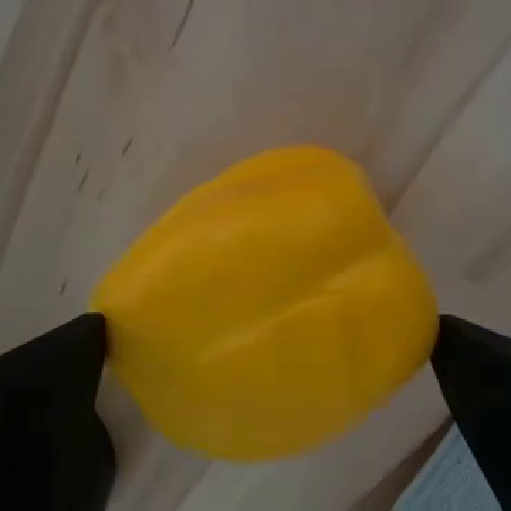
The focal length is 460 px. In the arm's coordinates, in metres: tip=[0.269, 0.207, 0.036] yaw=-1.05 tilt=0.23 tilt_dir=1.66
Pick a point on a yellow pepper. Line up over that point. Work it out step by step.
Yellow pepper: pixel (260, 297)
Where the gripper would land: (277, 339)
Offset right in the picture ≈ -0.002 m
Offset up in the picture ≈ 0.014 m
Picture right, in the arm's axes = (cos(yaw), sin(yaw)) = (cos(-1.05), sin(-1.05)) = (0.498, -0.867)
Picture up, in the arm's axes = (-sin(yaw), cos(yaw)) = (0.867, 0.498)
Move = offset right * picture right + offset up * picture up = -0.002 * (0.498, -0.867) + 0.014 * (0.867, 0.498) = (0.011, 0.009) m
Target = tip + move = (0.269, 0.207) + (0.011, 0.009) = (0.280, 0.216) m
Length of the move = sqrt(0.011^2 + 0.009^2) = 0.014 m
Lined up already (within 0.02 m)? 0.014 < 0.02, so yes
